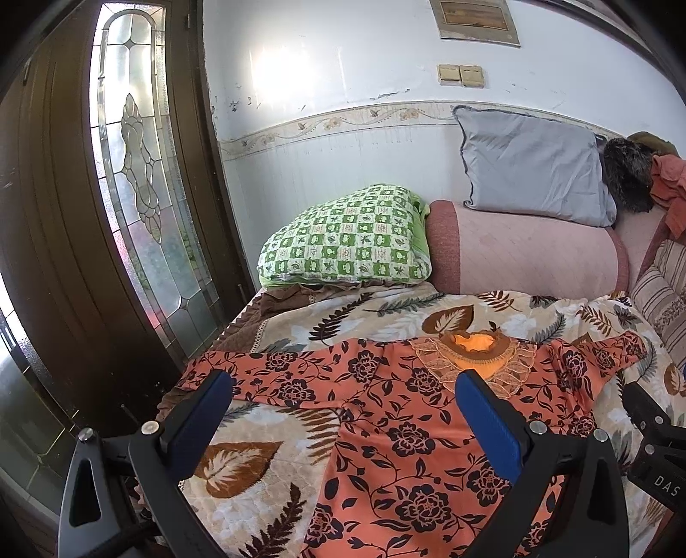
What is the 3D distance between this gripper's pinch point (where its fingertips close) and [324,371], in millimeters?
399

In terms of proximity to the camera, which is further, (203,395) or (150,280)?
(150,280)

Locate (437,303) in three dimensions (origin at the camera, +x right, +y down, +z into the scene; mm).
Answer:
(255, 23, 675)

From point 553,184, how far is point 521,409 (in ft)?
2.401

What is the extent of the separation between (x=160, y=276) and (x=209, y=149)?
587 millimetres

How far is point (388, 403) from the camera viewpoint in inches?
16.73

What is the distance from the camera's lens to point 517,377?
413mm

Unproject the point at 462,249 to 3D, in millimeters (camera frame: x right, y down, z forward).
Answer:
(352, -133, 703)

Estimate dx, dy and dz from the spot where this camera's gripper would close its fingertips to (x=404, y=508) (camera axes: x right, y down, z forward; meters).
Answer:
(0.081, 0.244, 0.122)

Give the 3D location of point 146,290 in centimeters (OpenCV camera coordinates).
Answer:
(-67.9, -1.6, 73.1)

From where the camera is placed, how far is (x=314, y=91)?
813 mm

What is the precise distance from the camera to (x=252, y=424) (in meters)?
0.408

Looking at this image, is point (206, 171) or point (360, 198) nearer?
point (360, 198)

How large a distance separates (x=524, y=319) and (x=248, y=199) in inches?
47.55

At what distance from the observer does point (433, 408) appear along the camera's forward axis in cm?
40.2

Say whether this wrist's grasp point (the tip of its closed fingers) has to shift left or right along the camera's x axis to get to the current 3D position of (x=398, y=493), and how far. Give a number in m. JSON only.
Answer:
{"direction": "right", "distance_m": 0.075}

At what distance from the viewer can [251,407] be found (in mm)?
446

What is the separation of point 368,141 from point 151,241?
0.874m

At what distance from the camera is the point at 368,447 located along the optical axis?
33.6cm

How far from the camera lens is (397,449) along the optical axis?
33.7 cm

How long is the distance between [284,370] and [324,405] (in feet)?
0.459

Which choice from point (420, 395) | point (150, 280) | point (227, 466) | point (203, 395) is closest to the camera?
point (203, 395)

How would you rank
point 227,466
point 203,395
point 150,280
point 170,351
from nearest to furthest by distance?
1. point 203,395
2. point 227,466
3. point 150,280
4. point 170,351

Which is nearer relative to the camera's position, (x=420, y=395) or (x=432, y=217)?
(x=420, y=395)

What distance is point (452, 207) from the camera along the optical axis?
0.806 meters

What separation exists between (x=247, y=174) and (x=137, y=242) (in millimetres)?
611

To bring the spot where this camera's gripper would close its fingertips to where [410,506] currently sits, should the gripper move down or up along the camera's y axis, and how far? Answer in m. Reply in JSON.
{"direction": "down", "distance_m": 0.243}
